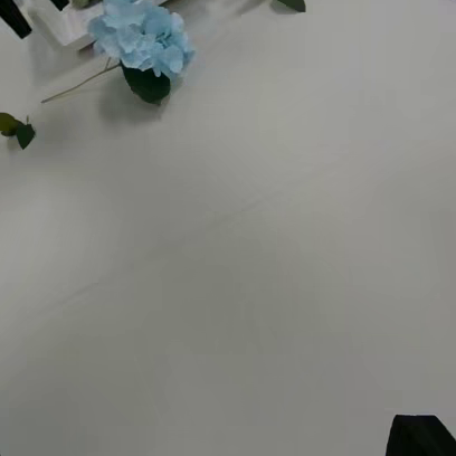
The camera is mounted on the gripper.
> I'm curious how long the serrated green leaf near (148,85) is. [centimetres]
around 7.3 cm
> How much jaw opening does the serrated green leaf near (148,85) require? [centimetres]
around 4.5 cm
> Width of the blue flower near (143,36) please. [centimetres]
around 14.3 cm
